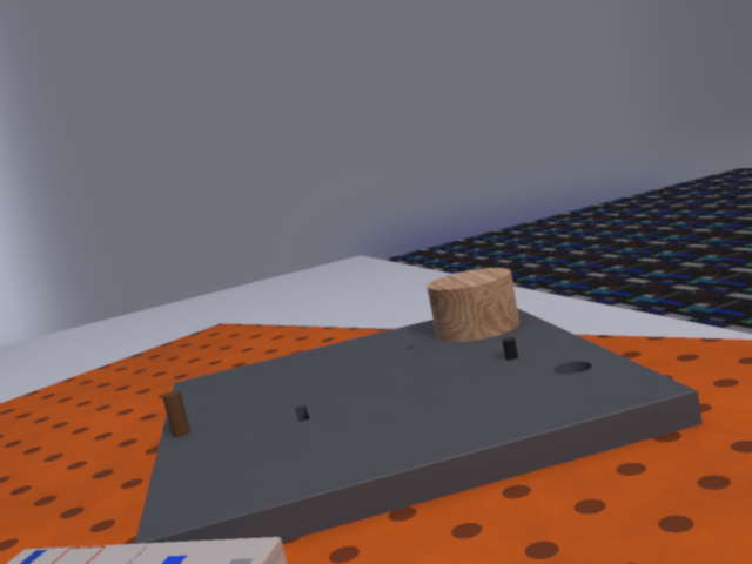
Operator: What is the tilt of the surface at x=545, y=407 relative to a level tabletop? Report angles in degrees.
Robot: 0
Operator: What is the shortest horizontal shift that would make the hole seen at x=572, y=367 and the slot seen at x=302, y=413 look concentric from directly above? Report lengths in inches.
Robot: 4.8
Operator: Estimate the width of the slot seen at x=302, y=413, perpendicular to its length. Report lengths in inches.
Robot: 0.2
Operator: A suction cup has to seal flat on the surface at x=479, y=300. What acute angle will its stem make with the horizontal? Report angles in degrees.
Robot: 0
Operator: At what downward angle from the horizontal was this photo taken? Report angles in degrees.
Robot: 10
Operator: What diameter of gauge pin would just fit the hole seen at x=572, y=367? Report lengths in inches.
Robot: 0.6
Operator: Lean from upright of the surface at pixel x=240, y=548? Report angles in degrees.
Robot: 90
